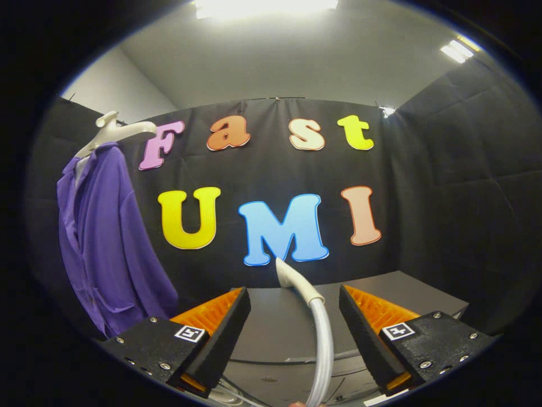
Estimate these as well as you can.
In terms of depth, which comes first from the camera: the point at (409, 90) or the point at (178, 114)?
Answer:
Pretty sure it's the point at (178, 114).
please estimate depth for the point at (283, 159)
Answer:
Estimated at 81.8 cm.
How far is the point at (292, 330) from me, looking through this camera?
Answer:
Around 25.2 cm.
